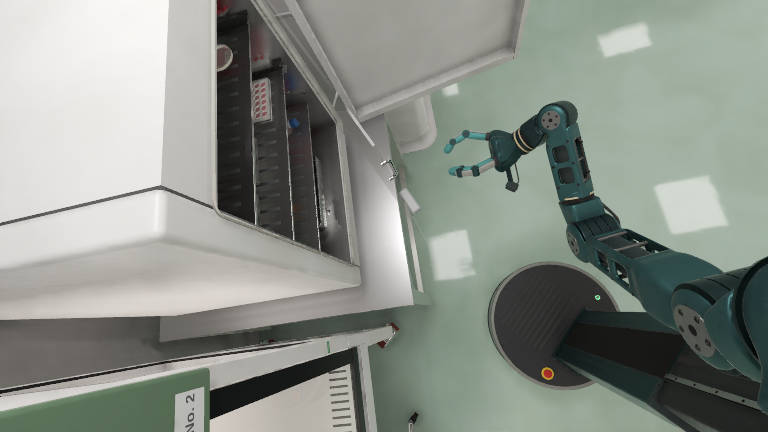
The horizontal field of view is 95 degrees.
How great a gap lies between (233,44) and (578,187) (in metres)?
0.814

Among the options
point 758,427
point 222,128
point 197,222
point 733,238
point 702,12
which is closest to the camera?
point 197,222

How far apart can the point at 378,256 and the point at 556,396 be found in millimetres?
1168

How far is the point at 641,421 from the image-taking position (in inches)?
61.95

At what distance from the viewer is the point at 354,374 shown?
3.553ft

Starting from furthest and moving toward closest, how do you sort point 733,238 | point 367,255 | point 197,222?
point 733,238 → point 367,255 → point 197,222

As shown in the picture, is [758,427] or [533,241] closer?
[758,427]

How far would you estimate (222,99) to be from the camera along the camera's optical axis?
766mm

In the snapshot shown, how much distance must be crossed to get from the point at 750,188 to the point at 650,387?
1.600m

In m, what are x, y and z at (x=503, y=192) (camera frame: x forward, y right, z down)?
(1.955, 0.659, -0.130)

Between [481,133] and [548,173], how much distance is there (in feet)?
4.205

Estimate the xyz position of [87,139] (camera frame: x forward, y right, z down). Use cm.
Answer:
(45.2, -37.9, -9.8)

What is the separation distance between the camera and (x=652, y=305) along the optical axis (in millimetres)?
516

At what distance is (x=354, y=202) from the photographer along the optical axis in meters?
1.315

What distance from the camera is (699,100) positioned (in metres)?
1.856

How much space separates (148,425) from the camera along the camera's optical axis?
43.0 centimetres

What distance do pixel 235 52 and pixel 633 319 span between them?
4.203 feet

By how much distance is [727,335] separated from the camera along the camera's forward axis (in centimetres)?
34.9

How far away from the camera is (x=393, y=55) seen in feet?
3.646

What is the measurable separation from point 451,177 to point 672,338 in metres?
1.360

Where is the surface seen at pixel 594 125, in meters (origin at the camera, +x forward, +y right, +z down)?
(1.940, 1.153, -0.496)

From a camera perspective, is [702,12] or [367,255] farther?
[702,12]

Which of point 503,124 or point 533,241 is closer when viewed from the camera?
point 533,241
